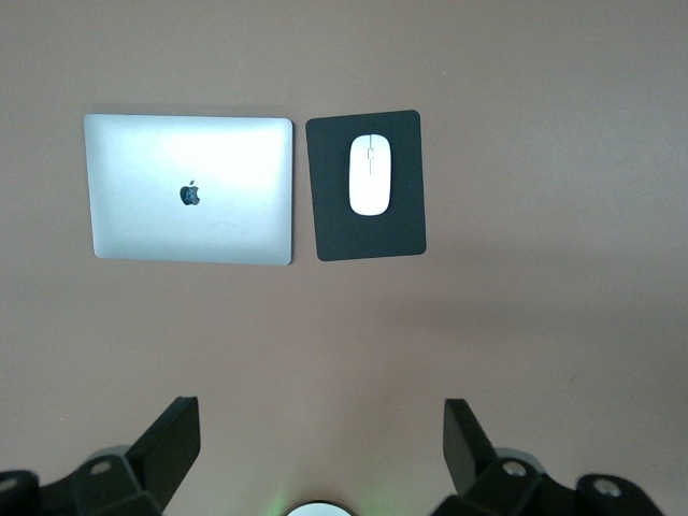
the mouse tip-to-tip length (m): 0.11
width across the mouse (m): 0.06
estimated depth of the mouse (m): 0.59
